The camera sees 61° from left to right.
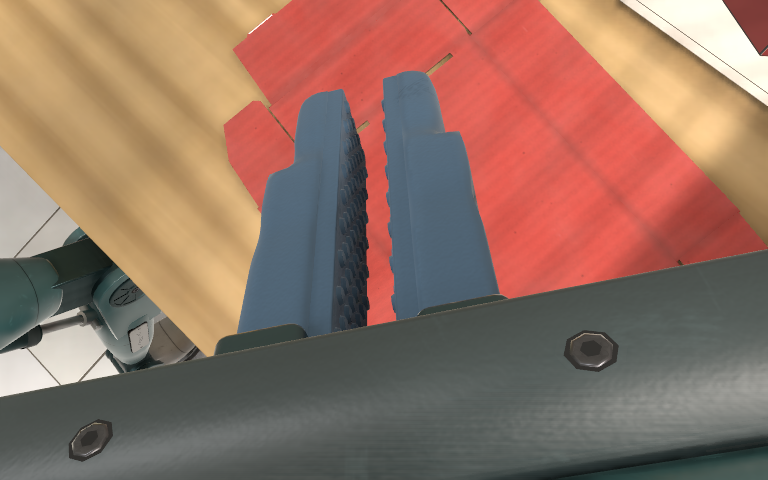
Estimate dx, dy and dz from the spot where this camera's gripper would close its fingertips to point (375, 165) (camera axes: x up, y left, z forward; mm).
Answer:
(24, 4, 305)

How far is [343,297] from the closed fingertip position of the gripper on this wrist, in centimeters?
6.4

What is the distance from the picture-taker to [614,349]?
0.059m

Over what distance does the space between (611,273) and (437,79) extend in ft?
0.583

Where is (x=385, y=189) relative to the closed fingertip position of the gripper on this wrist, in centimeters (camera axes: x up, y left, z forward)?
(0.7, -0.3, 30.1)

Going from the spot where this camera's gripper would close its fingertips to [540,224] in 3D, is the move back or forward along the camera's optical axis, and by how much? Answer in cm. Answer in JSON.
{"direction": "forward", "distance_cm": 28.2}

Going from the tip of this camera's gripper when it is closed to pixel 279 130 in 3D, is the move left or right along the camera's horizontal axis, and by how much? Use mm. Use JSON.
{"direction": "left", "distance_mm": 73}

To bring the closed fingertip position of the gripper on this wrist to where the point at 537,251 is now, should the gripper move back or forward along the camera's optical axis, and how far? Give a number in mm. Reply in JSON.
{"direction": "forward", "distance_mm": 280}

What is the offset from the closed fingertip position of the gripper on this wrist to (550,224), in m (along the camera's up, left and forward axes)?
(-0.017, -0.113, 0.281)

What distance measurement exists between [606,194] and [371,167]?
0.159 meters

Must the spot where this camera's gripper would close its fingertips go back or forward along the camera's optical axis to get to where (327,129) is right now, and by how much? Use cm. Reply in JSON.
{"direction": "back", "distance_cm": 1.9}

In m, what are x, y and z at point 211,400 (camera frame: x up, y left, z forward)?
(-0.016, 0.018, 0.066)

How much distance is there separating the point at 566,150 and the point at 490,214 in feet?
0.219

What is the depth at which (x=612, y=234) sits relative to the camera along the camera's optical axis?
0.425 meters

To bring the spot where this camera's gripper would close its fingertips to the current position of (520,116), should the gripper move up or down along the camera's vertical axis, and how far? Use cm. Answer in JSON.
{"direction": "up", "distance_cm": 5.7}

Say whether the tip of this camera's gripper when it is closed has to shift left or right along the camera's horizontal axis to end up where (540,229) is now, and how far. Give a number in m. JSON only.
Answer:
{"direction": "right", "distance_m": 0.106}

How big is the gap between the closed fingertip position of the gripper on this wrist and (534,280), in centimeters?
30.1

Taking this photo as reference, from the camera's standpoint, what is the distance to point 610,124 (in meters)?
0.436

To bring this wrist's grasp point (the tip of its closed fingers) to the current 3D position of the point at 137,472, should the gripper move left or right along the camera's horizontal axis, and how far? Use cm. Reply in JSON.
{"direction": "left", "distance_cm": 2.1}

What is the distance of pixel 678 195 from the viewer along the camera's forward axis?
1.387ft
